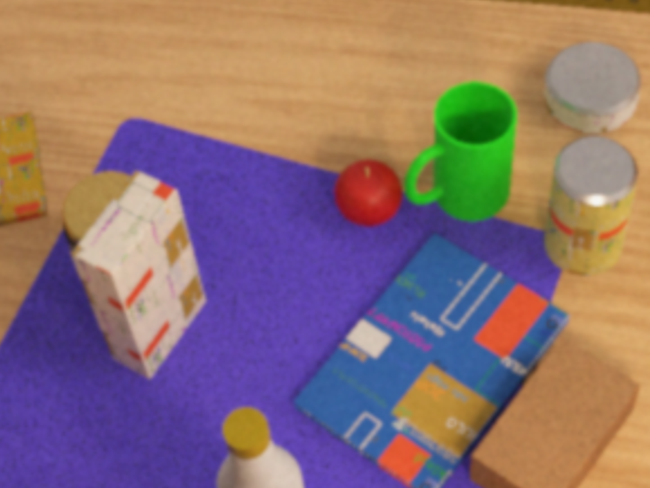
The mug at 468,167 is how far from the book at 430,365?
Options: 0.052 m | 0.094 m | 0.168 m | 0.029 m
0.168 m
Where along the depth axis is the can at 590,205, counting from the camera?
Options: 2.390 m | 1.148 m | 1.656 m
1.148 m
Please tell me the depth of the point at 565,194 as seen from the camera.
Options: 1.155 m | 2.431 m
1.155 m
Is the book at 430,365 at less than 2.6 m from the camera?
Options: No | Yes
Yes
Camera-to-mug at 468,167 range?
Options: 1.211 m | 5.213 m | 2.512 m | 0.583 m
1.211 m
